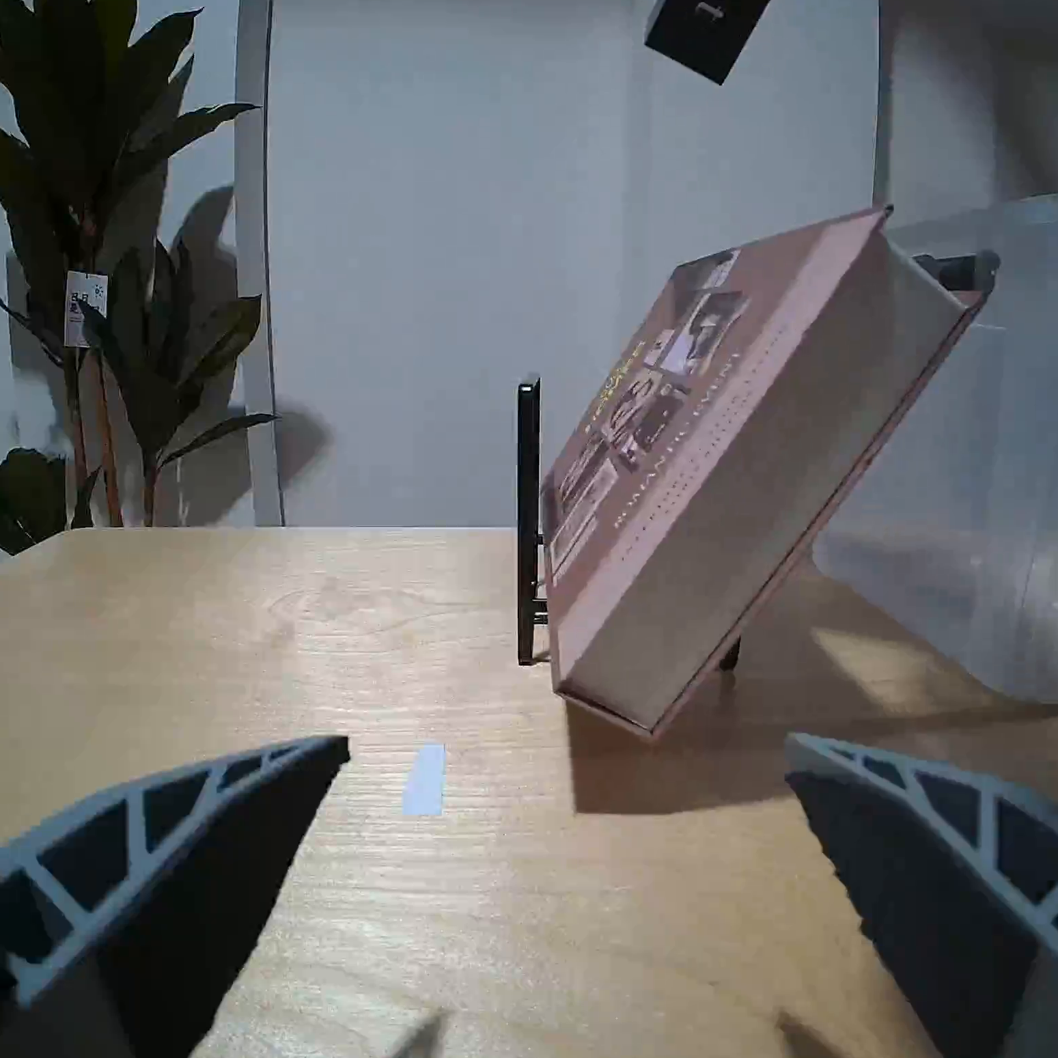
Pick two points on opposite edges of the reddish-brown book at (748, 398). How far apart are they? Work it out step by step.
Real size: about 17.0 cm
Edges: (551, 669), (884, 213)
Apparent size = sqrt((884 - 551)^2 + (669 - 213)^2) = 565 px
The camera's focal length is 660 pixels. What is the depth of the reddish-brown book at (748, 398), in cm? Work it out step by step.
Depth = focal length * real size / apparent size = 660 * 17.0 / 565 = 19.9 cm
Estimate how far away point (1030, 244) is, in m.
0.24
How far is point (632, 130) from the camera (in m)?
1.35
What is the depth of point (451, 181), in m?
1.37
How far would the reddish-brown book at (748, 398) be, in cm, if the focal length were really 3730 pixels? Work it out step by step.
Depth = focal length * real size / apparent size = 3730 * 17.0 / 565 = 112.2 cm
